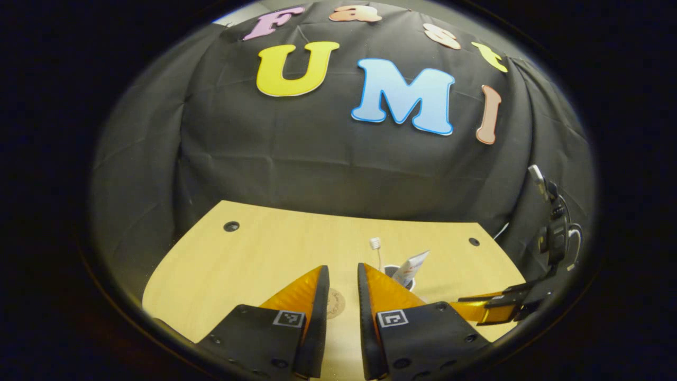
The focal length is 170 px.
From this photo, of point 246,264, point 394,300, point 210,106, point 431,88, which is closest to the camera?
point 394,300

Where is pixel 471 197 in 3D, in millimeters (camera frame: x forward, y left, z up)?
(654, -669, -25)

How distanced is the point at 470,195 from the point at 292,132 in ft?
2.922

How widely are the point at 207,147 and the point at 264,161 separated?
1.166ft

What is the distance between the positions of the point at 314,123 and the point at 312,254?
52.1cm

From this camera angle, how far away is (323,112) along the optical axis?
56.7 cm

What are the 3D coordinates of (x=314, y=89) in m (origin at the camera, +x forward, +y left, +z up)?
(0.532, 0.096, 0.455)

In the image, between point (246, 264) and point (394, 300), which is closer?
point (394, 300)

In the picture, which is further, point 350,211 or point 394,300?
point 350,211

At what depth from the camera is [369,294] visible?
0.092 metres

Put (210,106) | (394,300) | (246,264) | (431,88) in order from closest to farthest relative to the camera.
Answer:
1. (394,300)
2. (246,264)
3. (431,88)
4. (210,106)

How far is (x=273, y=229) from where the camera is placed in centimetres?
51.2

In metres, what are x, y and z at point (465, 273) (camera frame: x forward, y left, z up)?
(0.344, -0.388, -0.282)

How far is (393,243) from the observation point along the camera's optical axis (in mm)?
503

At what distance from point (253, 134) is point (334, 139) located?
0.351m

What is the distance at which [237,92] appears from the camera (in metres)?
0.518

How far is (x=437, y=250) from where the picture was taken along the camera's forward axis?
462 mm

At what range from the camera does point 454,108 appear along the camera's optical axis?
48.1cm

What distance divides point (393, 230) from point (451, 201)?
370 mm

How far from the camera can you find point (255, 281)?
1.018 feet

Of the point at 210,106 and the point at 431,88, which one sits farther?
the point at 210,106

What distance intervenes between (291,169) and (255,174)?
17.6 centimetres

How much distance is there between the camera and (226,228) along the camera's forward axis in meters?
0.462
